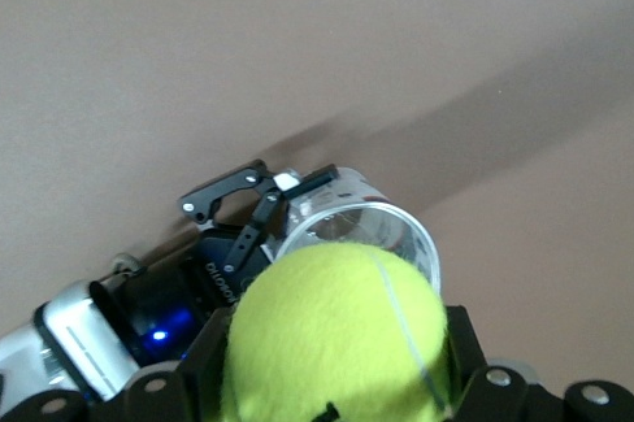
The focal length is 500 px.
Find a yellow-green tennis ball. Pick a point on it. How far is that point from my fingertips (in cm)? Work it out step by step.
Where the fingertips would meet: pixel (340, 326), depth ≈ 16.4 cm
Yellow-green tennis ball: pixel (337, 362), depth ≈ 11.5 cm
Forward = object depth - fingertip depth = 11.5 - 16.4 = -4.9 cm
Right of the fingertips ≈ 0.2 cm
Down from the fingertips ≈ -0.9 cm
Straight-line distance = sqrt(forward^2 + right^2 + down^2) = sqrt((-4.9)^2 + 0.2^2 + (-0.9)^2) = 5.0 cm
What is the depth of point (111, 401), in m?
0.113
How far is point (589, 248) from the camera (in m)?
0.451
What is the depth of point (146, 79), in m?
0.403
